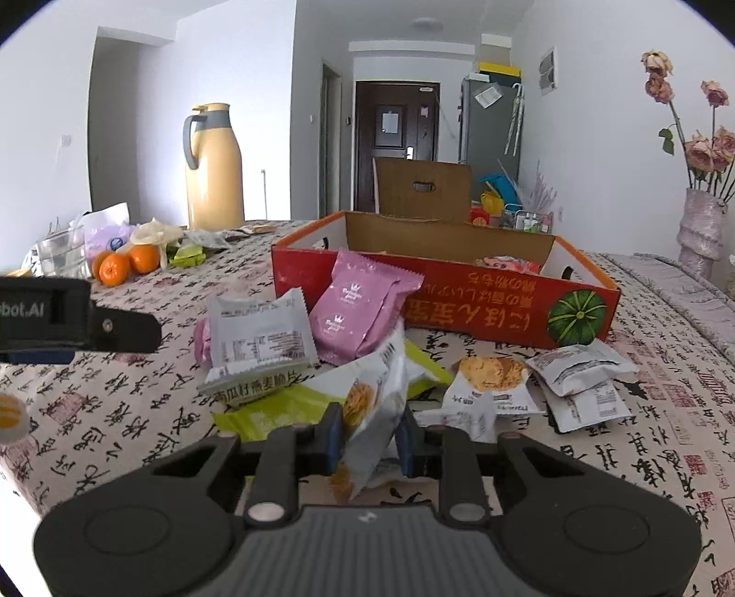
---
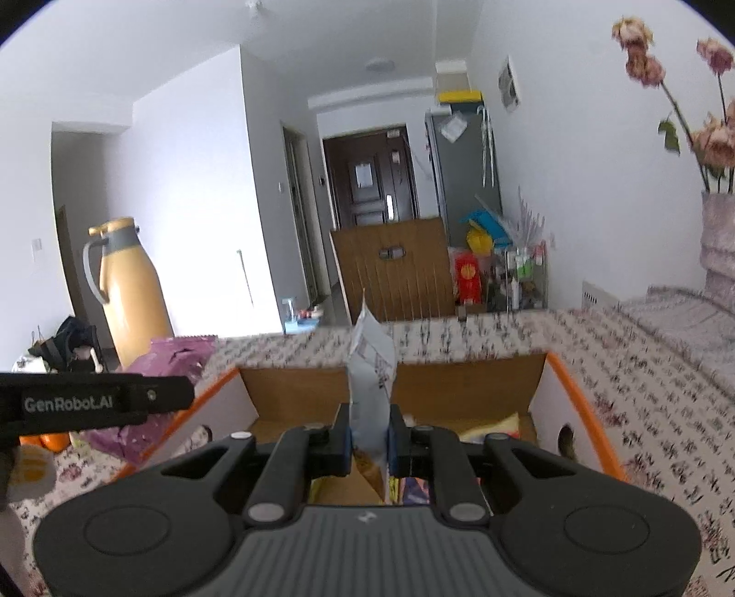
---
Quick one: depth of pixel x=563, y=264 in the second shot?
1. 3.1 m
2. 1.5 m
2
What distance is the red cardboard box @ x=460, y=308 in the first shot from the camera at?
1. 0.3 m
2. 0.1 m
1
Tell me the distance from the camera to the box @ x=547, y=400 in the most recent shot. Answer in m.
0.3 m
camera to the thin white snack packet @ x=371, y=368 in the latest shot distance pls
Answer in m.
0.1 m
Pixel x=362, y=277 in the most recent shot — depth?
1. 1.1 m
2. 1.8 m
1
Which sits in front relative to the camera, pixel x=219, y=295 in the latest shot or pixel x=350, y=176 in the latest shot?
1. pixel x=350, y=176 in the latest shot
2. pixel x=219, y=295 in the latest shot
2
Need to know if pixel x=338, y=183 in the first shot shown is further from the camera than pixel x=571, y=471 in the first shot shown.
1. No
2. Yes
2
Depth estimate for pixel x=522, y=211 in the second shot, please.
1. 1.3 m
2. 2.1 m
2
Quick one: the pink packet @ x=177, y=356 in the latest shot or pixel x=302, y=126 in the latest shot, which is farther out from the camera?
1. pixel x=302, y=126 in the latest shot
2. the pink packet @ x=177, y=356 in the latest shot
1
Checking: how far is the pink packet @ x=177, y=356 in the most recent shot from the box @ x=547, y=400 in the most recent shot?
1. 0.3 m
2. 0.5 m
1
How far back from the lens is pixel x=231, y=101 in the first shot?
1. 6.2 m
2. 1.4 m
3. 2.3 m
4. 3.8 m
3
